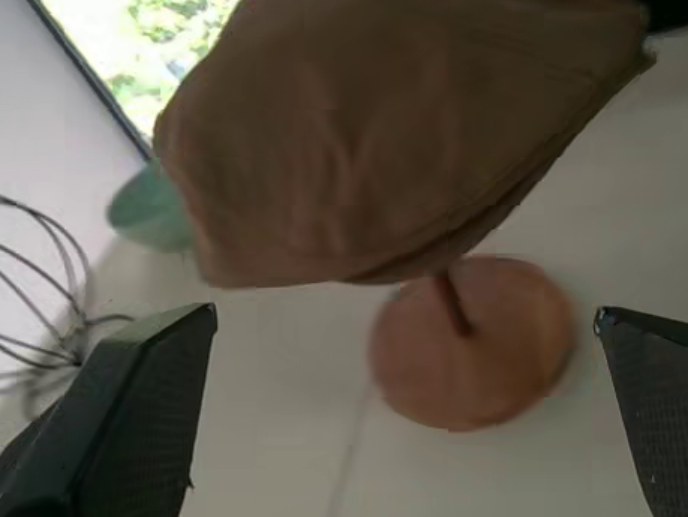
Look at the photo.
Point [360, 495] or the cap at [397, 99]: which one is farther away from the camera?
It would be point [360, 495].
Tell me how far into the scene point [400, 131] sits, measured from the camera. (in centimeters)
Approximately 19.2 centimeters.
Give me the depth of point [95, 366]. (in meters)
Somewhere near 0.072 meters.
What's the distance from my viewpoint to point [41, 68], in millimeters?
About 830 millimeters.
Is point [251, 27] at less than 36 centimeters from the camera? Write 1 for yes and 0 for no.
1
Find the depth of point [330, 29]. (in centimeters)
20.9 centimeters, roughly.
